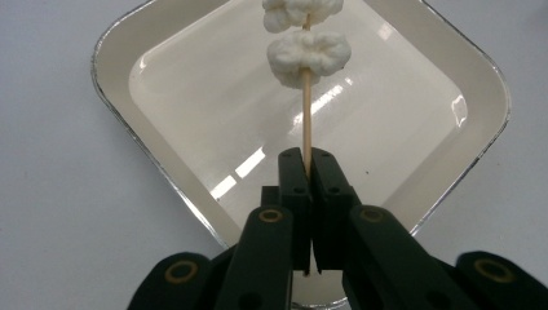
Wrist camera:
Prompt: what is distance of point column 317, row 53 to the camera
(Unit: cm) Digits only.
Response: 9.6

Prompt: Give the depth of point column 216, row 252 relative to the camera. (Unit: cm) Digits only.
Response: 11.7

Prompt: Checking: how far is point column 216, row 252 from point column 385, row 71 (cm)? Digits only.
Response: 12.3

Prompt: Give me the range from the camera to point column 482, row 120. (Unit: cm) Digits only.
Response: 13.8

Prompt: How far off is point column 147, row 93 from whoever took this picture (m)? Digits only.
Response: 0.133

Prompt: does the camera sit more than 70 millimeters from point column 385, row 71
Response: Yes

